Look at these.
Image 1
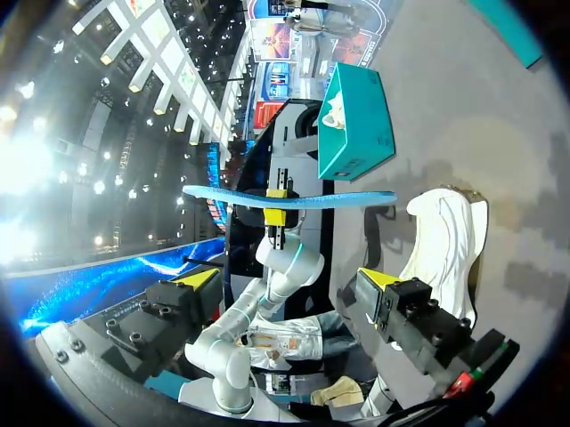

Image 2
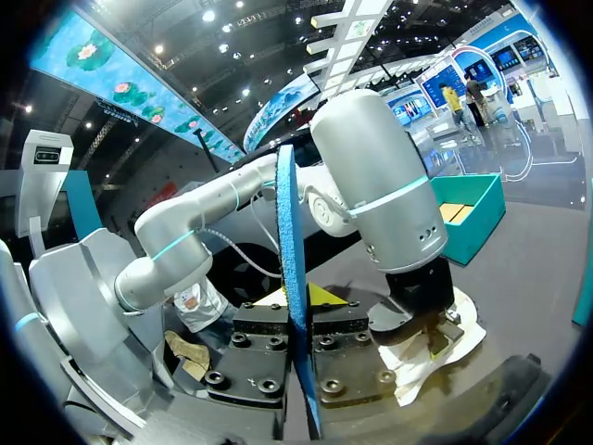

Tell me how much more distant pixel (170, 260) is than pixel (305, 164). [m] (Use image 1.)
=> 2.8 m
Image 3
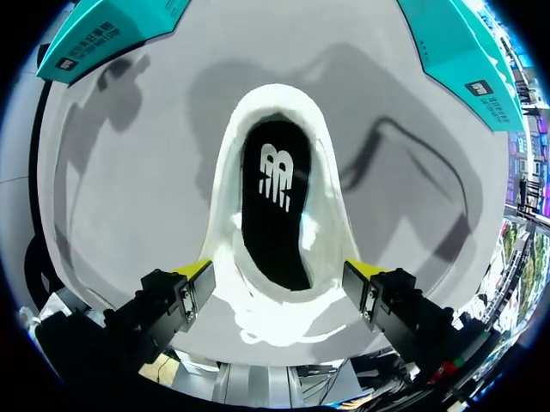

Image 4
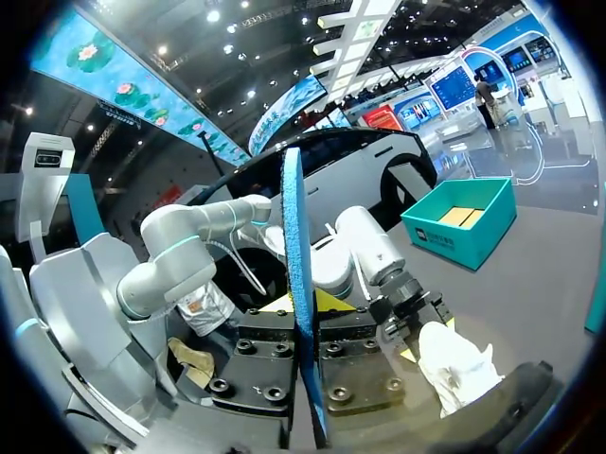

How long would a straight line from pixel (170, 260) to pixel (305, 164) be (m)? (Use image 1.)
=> 5.9 m
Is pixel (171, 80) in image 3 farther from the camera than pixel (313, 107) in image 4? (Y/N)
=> N
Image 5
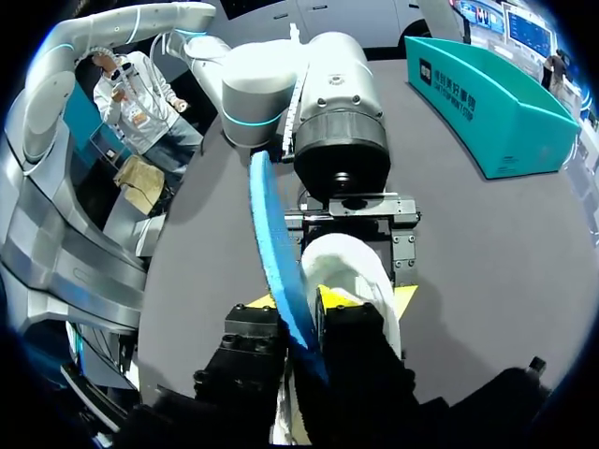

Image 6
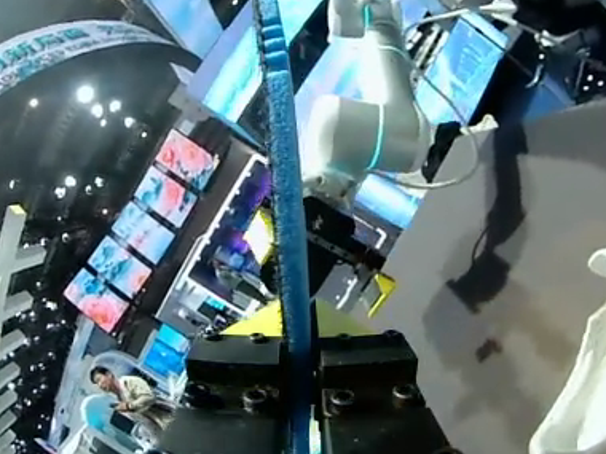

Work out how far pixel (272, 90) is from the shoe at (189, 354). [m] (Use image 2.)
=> 7.7 m
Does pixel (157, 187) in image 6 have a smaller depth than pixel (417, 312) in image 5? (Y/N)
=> N
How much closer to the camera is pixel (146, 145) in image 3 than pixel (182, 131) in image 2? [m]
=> 5.4 m
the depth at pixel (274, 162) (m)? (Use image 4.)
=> 2.7 m
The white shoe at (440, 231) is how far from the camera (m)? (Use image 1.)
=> 0.2 m
